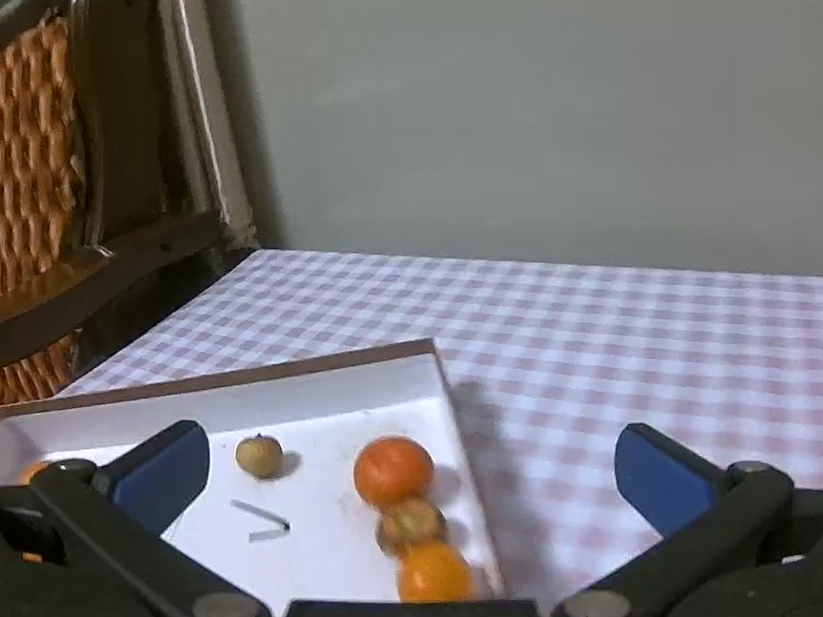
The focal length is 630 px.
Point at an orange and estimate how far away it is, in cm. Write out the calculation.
Location: (393, 471)
Opposite edges: (354, 481), (430, 456)
Apparent size = √((430 - 354)² + (481 - 456)²) = 80 px
Physical size ≈ 4.2 cm
Depth = focal length × physical size / apparent size = 630 × 4.2 / 80 = 33.1 cm
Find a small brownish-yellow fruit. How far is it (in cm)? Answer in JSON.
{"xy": [408, 524], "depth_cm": 28.6}
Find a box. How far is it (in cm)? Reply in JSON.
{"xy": [323, 405], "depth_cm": 41.0}
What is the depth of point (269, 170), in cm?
77.9
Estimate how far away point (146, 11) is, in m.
0.67
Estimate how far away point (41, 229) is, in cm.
67.9
